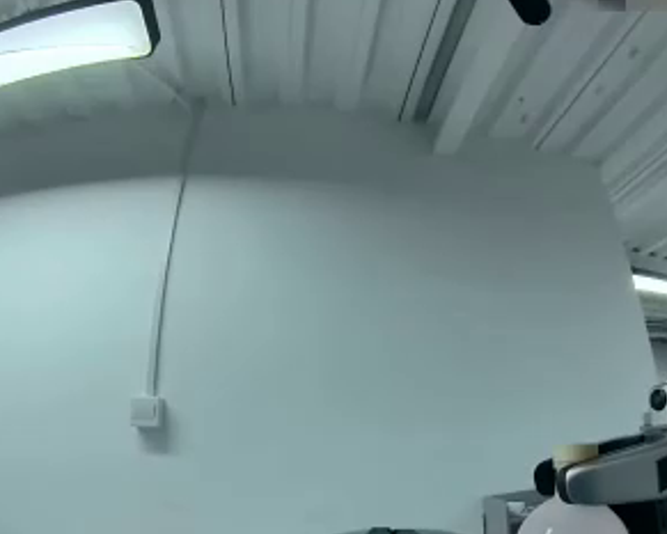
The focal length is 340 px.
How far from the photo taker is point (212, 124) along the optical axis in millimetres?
1488

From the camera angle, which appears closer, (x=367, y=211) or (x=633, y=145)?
(x=367, y=211)

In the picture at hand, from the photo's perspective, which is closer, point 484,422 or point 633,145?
point 484,422

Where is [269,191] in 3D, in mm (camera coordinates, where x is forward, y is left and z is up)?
(1333, 238, 284)

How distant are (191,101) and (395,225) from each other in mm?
1054

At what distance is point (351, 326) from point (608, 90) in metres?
1.613

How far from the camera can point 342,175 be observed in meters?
1.402

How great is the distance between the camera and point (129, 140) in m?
1.430

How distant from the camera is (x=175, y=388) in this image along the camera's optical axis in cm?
96.7

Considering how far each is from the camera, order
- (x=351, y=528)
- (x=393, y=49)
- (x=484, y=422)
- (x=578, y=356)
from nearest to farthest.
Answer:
(x=351, y=528), (x=484, y=422), (x=578, y=356), (x=393, y=49)

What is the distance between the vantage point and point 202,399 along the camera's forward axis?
0.956 m

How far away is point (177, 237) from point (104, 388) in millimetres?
555

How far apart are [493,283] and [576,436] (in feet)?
2.205

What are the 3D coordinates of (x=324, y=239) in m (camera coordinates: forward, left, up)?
(1.250, 0.032, 0.097)

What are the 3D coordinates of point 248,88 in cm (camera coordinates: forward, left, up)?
(150.4, 36.9, 77.8)

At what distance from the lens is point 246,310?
1102mm

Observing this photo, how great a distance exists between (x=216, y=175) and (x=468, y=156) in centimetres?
107.5

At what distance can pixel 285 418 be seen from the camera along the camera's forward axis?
37.32 inches

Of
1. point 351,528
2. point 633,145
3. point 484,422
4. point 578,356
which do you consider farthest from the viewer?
point 633,145

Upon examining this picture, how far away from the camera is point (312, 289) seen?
45.38 inches

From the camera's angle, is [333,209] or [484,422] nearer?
[484,422]

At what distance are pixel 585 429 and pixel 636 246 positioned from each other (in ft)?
7.277

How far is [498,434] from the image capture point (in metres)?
0.964
